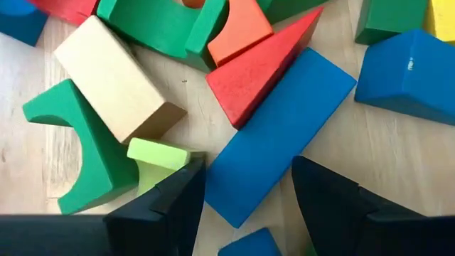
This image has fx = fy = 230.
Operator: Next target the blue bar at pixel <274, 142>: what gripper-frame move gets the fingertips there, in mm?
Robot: right: 11; up: 13; forward: 4
